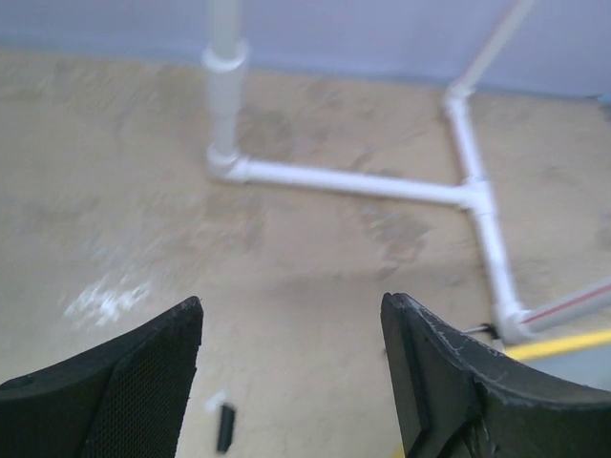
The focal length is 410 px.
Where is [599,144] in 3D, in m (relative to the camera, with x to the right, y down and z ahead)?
(0.548, -0.158, 0.738)

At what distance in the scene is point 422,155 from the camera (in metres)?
0.62

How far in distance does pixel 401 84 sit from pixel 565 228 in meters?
0.35

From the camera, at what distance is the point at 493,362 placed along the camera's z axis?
0.280 feet

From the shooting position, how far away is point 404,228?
21.48 inches

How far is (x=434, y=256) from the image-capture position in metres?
0.54

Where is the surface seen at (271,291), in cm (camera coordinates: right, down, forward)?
(-3.8, 7.1, 46.5)

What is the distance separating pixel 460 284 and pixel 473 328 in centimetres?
5.8

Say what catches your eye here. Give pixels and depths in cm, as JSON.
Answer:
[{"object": "cap", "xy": [224, 426], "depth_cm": 38.9}]

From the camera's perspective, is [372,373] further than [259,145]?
No

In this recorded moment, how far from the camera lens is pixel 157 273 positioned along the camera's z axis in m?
0.45

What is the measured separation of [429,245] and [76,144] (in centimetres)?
45.5

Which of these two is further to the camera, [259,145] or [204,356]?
[259,145]

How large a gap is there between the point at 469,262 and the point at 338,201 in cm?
19.6

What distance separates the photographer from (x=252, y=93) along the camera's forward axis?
595mm

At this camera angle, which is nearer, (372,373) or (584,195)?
(372,373)

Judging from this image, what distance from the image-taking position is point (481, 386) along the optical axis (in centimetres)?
7.1

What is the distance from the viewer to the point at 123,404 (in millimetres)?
89
